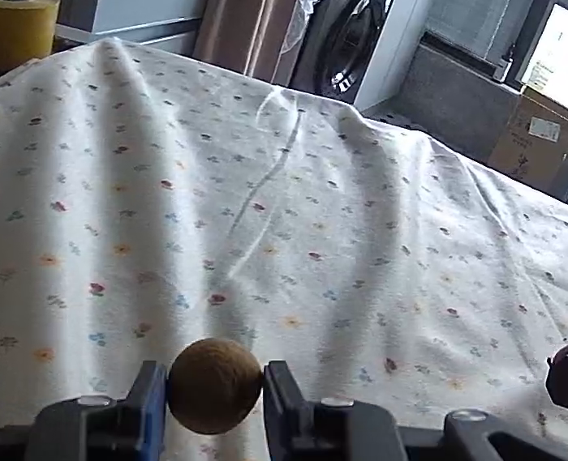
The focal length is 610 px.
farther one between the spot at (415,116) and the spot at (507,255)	the spot at (415,116)
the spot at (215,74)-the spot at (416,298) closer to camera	the spot at (416,298)
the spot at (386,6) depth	202 cm
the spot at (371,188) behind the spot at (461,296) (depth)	6 cm
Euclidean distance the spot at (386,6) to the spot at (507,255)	182 cm
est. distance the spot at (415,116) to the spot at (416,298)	262 cm
